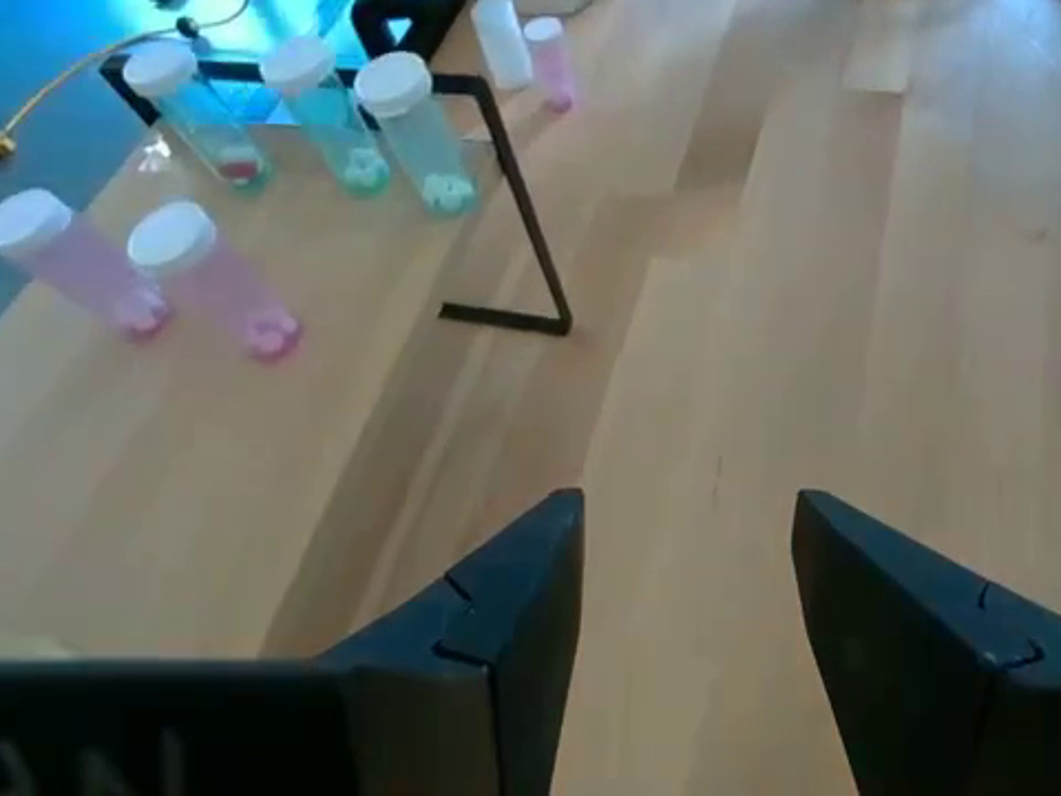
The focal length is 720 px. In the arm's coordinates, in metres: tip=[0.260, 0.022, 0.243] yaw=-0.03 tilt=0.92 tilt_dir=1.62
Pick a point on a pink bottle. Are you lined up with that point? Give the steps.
Pink bottle: pixel (40, 235)
Spot straight below the gripper: (712, 745)
Offset right in the image: about -0.220 m
Offset up in the image: about 0.140 m
Image right, in the arm's axes = (cos(yaw), sin(yaw)) = (cos(-0.03), sin(-0.03)) = (1.000, -0.030)
Image up, in the arm's axes = (-sin(yaw), cos(yaw)) = (0.030, 1.000)
Move = offset right * image right + offset up * image up = -0.220 * (1.000, -0.030) + 0.140 * (0.030, 1.000) = (-0.216, 0.147) m
Goal = tip + move = (0.260, 0.022) + (-0.216, 0.147) = (0.044, 0.169) m
Length of the move = sqrt((-0.216)^2 + 0.147^2) = 0.261 m
Lined up (within 0.02 m)? 0.261 >= 0.02, so no
